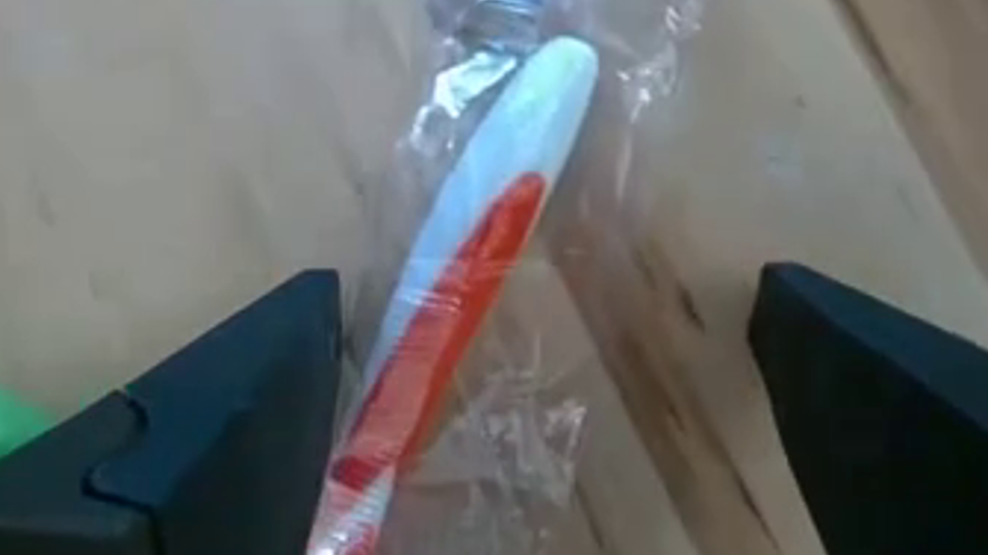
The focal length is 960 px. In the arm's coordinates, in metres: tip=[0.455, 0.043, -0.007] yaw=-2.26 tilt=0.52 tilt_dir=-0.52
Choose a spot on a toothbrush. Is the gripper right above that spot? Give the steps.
Toothbrush: at (494, 196)
Spot straight below the gripper: (569, 299)
Error right in the image ≈ -0.007 m
Error up in the image ≈ 0.011 m
Image right, in the arm's axes = (cos(yaw), sin(yaw)) = (cos(-2.26), sin(-2.26)) = (-0.636, -0.772)
Image up, in the arm's axes = (-sin(yaw), cos(yaw)) = (0.772, -0.636)
Move = error right × image right + error up × image up = -0.007 × (-0.636, -0.772) + 0.011 × (0.772, -0.636) = (0.013, -0.002) m
Goal = tip + move = (0.455, 0.043) + (0.013, -0.002) = (0.468, 0.041) m
Distance to move = √(0.013² + (-0.002)²) = 0.013 m
Lined up (within 0.02 m)? 0.013 < 0.02, so yes
